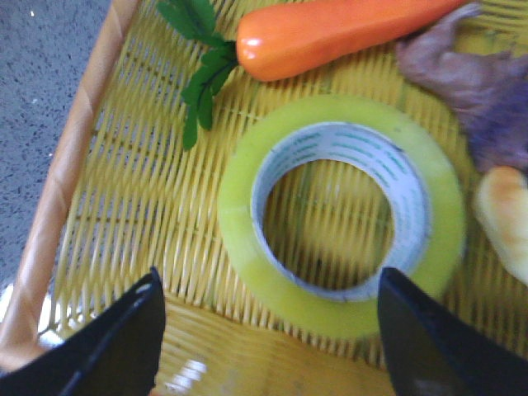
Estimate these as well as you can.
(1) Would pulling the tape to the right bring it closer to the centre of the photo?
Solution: No.
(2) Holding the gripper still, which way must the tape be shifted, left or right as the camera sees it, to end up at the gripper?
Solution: Left.
